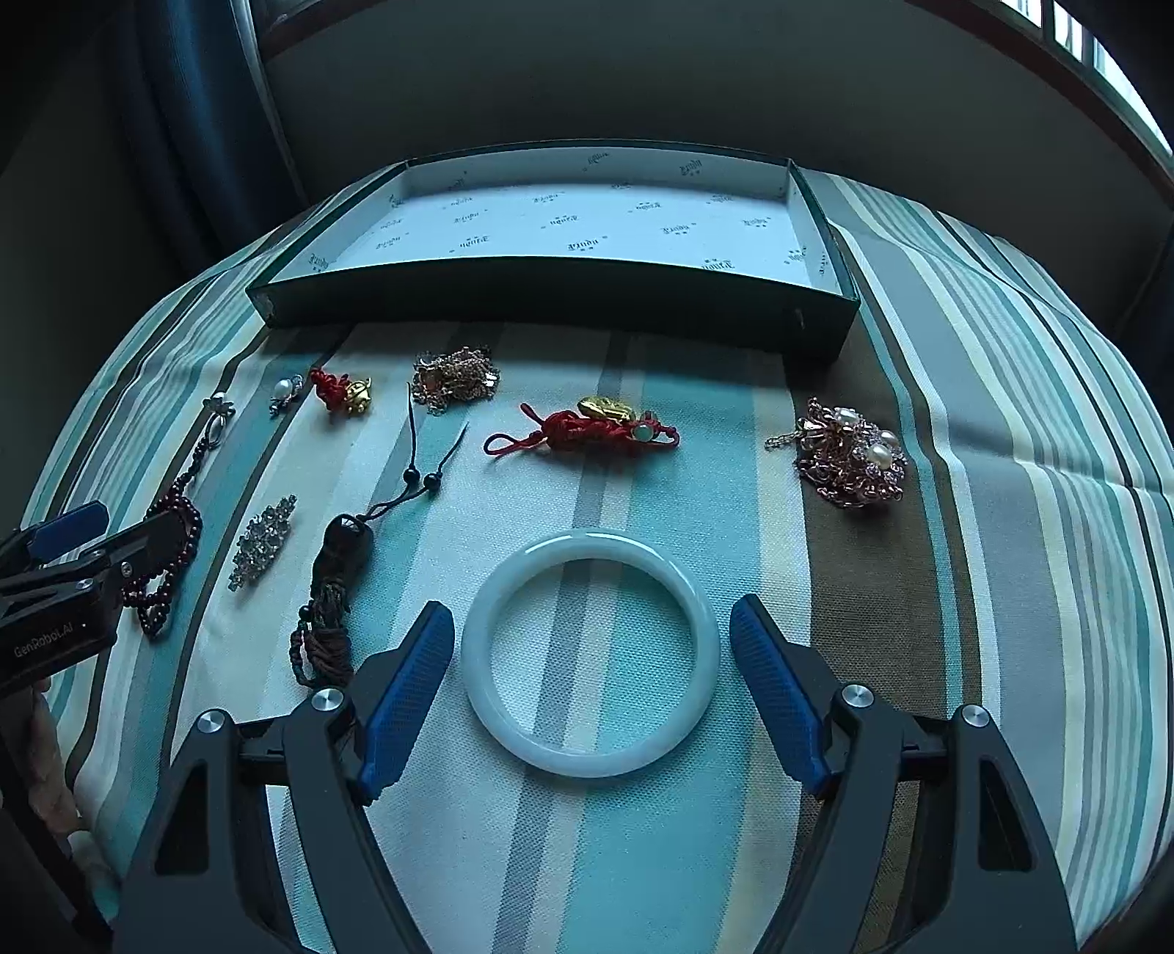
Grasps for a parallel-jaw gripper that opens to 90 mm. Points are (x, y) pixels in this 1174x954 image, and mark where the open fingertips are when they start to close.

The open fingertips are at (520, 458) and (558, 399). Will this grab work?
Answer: Yes

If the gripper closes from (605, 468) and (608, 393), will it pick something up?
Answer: Yes

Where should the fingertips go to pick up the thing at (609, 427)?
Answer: [[594, 479], [602, 384]]

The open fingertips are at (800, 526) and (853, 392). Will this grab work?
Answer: Yes

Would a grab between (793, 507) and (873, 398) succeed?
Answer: Yes

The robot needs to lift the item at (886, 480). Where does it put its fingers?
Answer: [[830, 381], [869, 569]]

